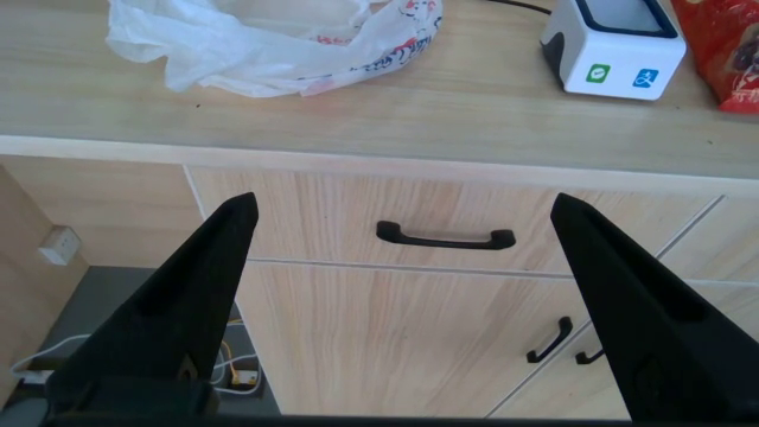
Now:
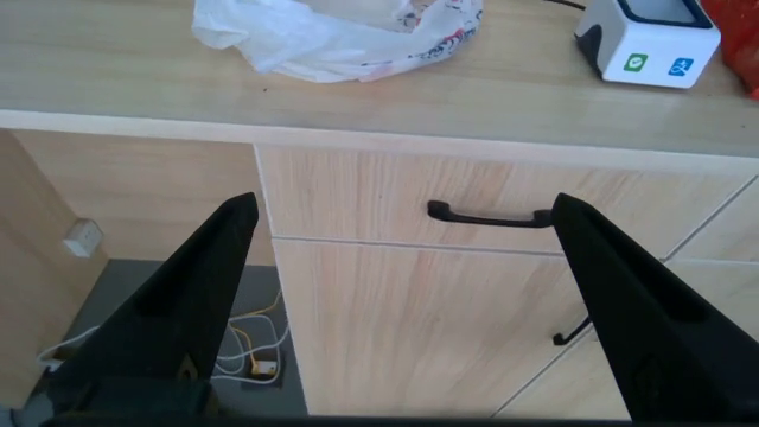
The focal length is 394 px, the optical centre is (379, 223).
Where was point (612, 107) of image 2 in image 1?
[572, 121]
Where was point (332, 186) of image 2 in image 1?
[273, 207]
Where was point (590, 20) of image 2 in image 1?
[554, 27]
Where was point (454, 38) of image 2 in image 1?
[405, 48]
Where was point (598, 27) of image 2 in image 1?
[561, 35]
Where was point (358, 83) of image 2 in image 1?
[300, 97]
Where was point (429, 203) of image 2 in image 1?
[379, 224]
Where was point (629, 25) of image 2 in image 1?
[589, 34]
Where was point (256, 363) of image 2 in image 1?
[236, 373]
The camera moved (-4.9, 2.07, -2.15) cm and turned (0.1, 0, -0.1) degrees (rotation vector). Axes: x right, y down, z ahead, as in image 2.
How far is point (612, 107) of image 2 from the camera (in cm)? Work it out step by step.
Same point in image 1: (572, 121)
Lens distortion: small
Without the rotation = (572, 121) rotated by (-0.1, 0, 0.1) degrees = (572, 122)
Parallax in x = 572 - 612 = -40 px
Pixels from centre = 572 - 379 = 193 px
Depth = (focal length * move right - pixels from centre * move ahead) / parallax = (394 * (-4.9) - 193 * (-2.15)) / (-40) = (-1930.6 - (-414.95)) / (-40) = -1515.65 / (-40) = 37.9 cm
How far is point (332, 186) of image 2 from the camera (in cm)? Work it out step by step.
Same point in image 1: (273, 207)
Lens distortion: small
Without the rotation = (273, 207) rotated by (-0.1, 0, 0.1) degrees = (273, 208)
Parallax in x = 273 - 332 = -59 px
Pixels from centre = 273 - 379 = -106 px
Depth = (focal length * move right - pixels from centre * move ahead) / parallax = (394 * (-4.9) - (-106) * (-2.15)) / (-59) = (-1930.6 - 227.9) / (-59) = -2158.5 / (-59) = 36.6 cm
